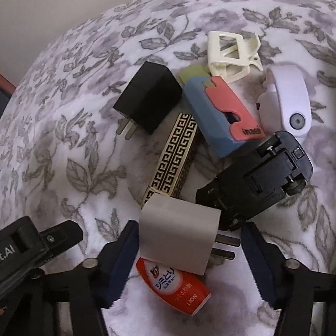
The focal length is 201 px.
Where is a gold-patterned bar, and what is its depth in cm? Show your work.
Pixel: (174, 159)
Endpoints: (160, 156), (189, 168)
Size in pixels = sqrt((189 - 160)**2 + (168 - 156)**2) = 31 px
Real size ~ 2.3 cm
Distance from the camera = focal length * real size / size in pixels = 201 * 2.3 / 31 = 14.9 cm
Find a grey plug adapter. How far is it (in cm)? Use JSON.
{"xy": [180, 235], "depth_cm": 10.0}
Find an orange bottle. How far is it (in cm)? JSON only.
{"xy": [174, 287], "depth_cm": 10.6}
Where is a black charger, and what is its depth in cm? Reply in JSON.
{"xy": [148, 98], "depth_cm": 14.7}
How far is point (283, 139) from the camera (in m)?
0.098
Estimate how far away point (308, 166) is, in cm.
9.5
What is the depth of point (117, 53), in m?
0.248
